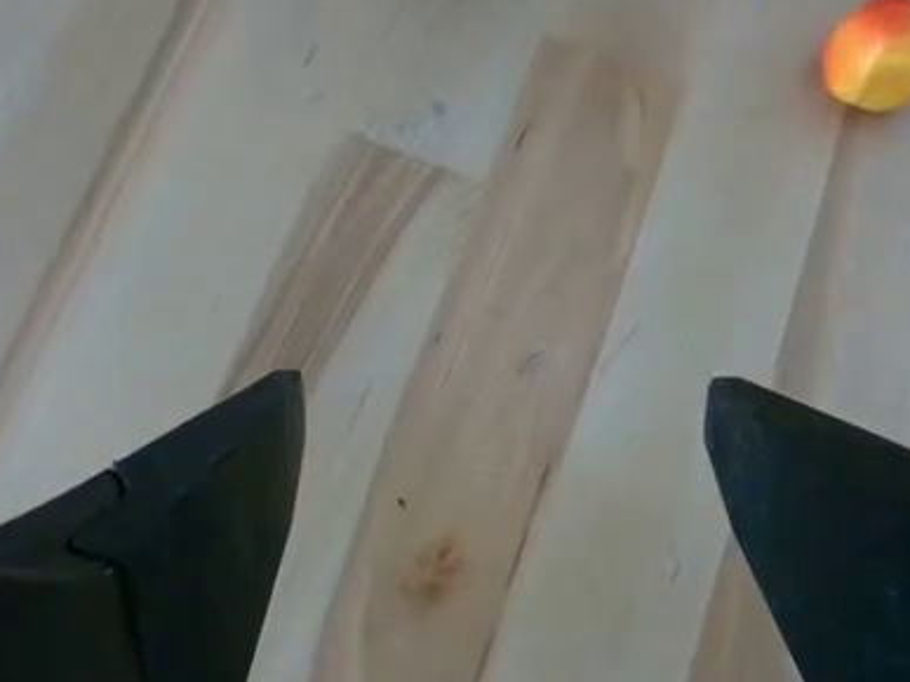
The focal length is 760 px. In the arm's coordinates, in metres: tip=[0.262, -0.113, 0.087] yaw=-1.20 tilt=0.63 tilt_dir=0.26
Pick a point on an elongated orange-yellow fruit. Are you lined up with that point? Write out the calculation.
Elongated orange-yellow fruit: at (894, 43)
Spot straight below the gripper: (453, 441)
Gap right in the image: about 0.108 m
Gap up in the image: about 0.094 m
Image right, in the arm's axes = (cos(yaw), sin(yaw)) = (cos(-1.20), sin(-1.20)) = (0.362, -0.932)
Image up, in the arm's axes = (-sin(yaw), cos(yaw)) = (0.932, 0.362)
Move = gap right * image right + gap up * image up = 0.108 * (0.362, -0.932) + 0.094 * (0.932, 0.362) = (0.127, -0.067) m
Goal = tip + move = (0.262, -0.113) + (0.127, -0.067) = (0.389, -0.180) m
Length of the move = sqrt(0.127^2 + (-0.067)^2) = 0.144 m
Lined up (within 0.02 m)? 0.144 >= 0.02, so no
